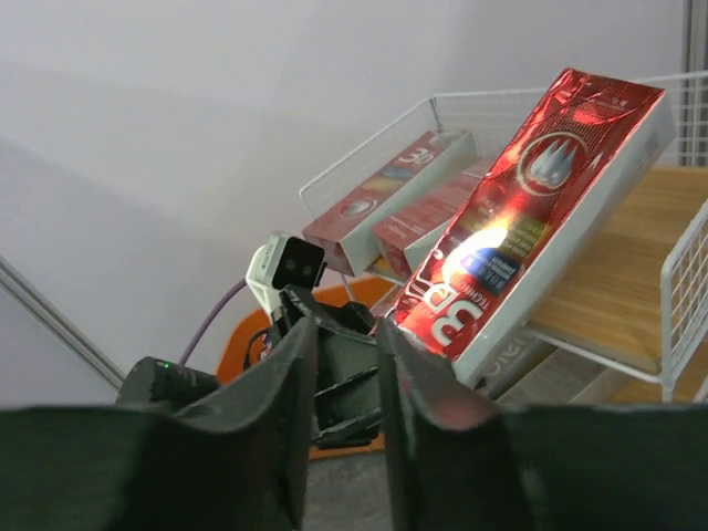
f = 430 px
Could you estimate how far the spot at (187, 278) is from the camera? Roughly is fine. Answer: 85 centimeters
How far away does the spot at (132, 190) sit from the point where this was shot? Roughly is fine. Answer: 74 centimeters
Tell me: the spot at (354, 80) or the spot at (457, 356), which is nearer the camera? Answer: the spot at (457, 356)
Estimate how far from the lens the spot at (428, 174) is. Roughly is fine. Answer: 40 centimeters
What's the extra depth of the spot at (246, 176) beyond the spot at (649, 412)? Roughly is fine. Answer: 68 centimeters
